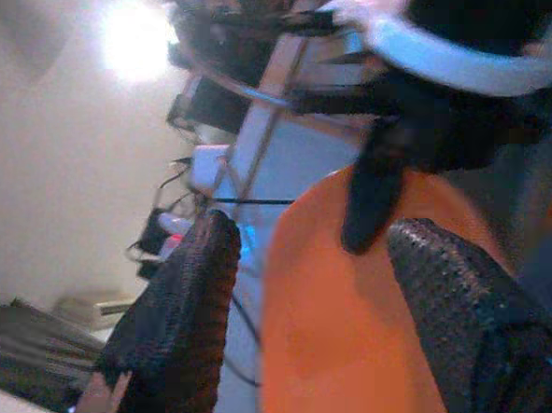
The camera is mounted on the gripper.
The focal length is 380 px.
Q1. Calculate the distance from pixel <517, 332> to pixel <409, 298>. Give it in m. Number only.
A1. 0.031

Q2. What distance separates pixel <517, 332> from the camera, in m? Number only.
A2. 0.059

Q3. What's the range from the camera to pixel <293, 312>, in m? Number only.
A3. 0.318

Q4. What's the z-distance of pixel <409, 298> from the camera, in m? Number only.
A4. 0.089

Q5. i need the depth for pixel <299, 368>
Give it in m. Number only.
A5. 0.310

